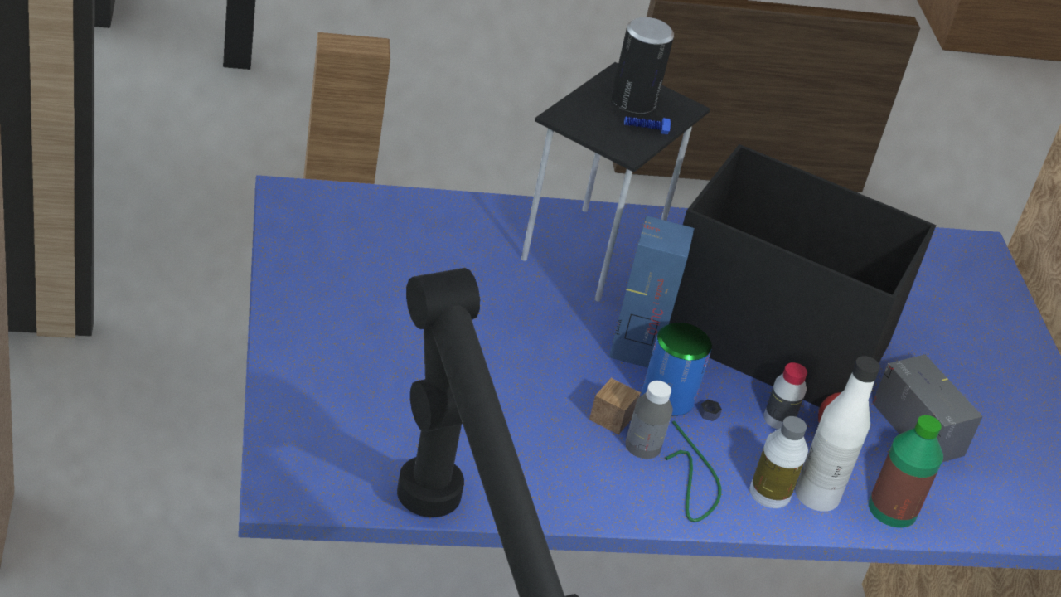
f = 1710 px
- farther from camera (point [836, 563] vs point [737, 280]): point [836, 563]
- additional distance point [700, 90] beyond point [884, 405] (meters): 1.8
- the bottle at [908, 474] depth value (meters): 2.2
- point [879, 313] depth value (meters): 2.2
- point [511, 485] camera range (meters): 1.9
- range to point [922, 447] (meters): 2.1
